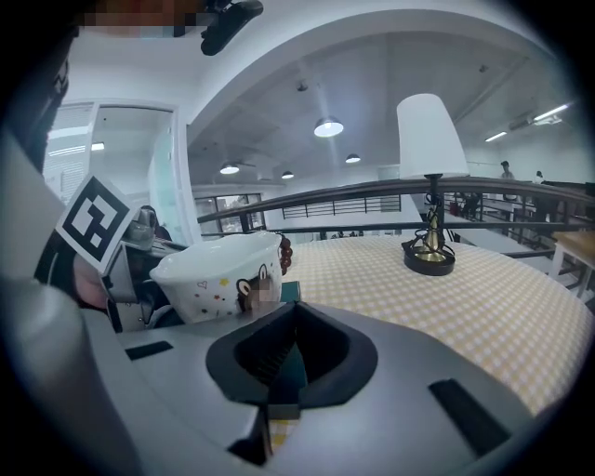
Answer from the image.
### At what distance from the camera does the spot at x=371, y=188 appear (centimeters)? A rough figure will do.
63

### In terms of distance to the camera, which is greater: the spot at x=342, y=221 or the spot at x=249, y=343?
spot at x=342, y=221

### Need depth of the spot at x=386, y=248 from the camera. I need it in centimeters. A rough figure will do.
40

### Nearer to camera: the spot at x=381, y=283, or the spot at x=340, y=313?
spot at x=340, y=313

